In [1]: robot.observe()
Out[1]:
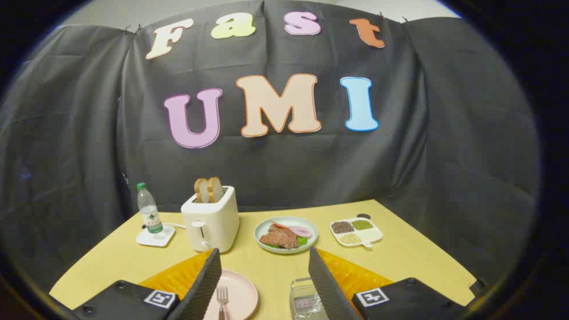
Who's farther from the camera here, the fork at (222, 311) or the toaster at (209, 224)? The toaster
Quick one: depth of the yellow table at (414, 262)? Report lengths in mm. Approximately 364 mm
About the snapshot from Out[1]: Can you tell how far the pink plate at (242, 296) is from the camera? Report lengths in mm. Approximately 302 mm
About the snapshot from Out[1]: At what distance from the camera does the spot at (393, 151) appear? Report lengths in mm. Approximately 845 mm
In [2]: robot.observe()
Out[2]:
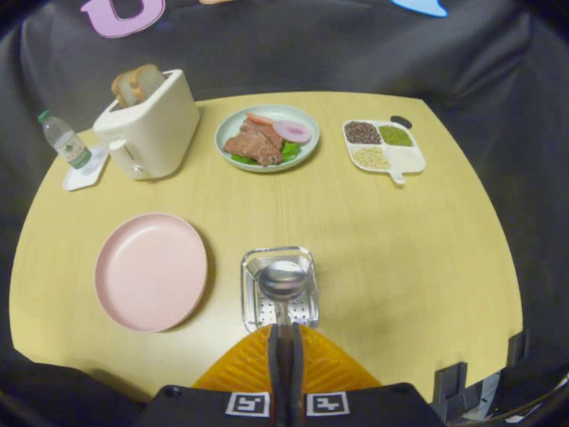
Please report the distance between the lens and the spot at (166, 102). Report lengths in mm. Approximately 375 mm
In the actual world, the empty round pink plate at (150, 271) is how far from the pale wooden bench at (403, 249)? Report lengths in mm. Approximately 413 mm
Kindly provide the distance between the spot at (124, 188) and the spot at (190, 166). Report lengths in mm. Approximately 157 mm
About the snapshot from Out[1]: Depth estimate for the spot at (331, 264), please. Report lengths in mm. Approximately 109 mm
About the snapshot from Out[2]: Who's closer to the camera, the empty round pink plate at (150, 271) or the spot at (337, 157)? The empty round pink plate at (150, 271)
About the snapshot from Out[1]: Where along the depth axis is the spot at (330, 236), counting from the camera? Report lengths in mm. Approximately 564 mm
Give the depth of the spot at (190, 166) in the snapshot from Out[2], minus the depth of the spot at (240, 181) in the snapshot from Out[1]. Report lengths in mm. -386 mm
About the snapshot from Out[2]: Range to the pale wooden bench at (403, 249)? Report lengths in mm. Approximately 367 mm
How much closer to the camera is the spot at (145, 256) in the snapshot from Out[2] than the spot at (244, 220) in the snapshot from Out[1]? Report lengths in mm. 343 mm
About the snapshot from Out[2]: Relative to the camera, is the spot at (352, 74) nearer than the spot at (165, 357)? No
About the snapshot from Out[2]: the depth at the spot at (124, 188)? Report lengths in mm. Approximately 450 mm
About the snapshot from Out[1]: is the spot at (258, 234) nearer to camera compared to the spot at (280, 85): Yes
